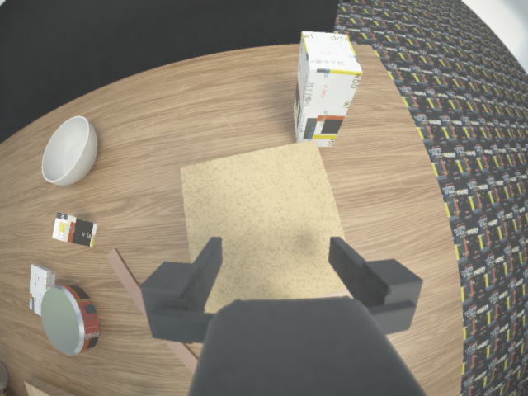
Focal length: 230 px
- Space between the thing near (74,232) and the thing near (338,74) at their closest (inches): 9.9 inches
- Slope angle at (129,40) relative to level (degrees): 90 degrees
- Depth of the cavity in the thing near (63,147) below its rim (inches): 1.3 inches
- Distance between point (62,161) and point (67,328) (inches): 9.0 inches
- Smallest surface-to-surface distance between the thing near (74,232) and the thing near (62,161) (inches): 1.8 inches
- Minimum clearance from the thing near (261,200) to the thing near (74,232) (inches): 5.1 inches
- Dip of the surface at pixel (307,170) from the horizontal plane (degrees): 0 degrees
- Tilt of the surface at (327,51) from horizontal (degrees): 0 degrees
